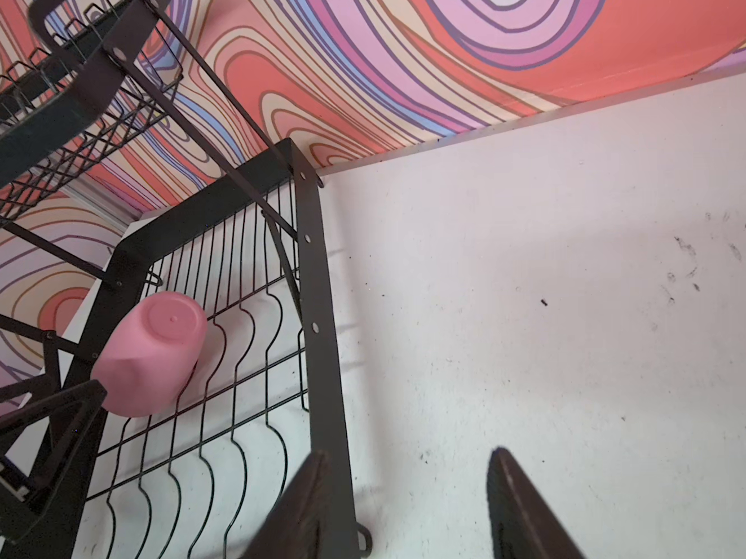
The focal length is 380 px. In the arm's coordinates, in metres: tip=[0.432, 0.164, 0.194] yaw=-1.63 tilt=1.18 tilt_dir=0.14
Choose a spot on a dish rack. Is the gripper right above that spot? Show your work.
Dish rack: at (138, 502)
Going straight down, the gripper lands at: (524, 529)
Error right in the picture ≈ -0.321 m
Error up in the picture ≈ 0.028 m
Picture right, in the arm's axes = (cos(yaw), sin(yaw)) = (cos(-1.63), sin(-1.63)) = (-0.059, -0.998)
Picture up, in the arm's axes = (-sin(yaw), cos(yaw)) = (0.998, -0.059)
Move = error right × picture right + error up × picture up = -0.321 × (-0.059, -0.998) + 0.028 × (0.998, -0.059) = (0.047, 0.319) m
Goal = tip + move = (0.432, 0.164) + (0.047, 0.319) = (0.479, 0.483) m
Length of the move = √(0.047² + 0.319²) = 0.322 m
Lined up (within 0.02 m)? 0.322 ≥ 0.02, so no
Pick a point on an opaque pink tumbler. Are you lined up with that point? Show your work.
Opaque pink tumbler: at (146, 362)
Going straight down, the gripper lands at: (524, 529)
Error right in the picture ≈ -0.280 m
Error up in the picture ≈ 0.117 m
Picture right, in the arm's axes = (cos(yaw), sin(yaw)) = (cos(-1.63), sin(-1.63)) = (-0.059, -0.998)
Picture up, in the arm's axes = (-sin(yaw), cos(yaw)) = (0.998, -0.059)
Move = error right × picture right + error up × picture up = -0.280 × (-0.059, -0.998) + 0.117 × (0.998, -0.059) = (0.133, 0.273) m
Goal = tip + move = (0.432, 0.164) + (0.133, 0.273) = (0.565, 0.437) m
Length of the move = √(0.133² + 0.273²) = 0.304 m
Lined up (within 0.02 m)? 0.304 ≥ 0.02, so no
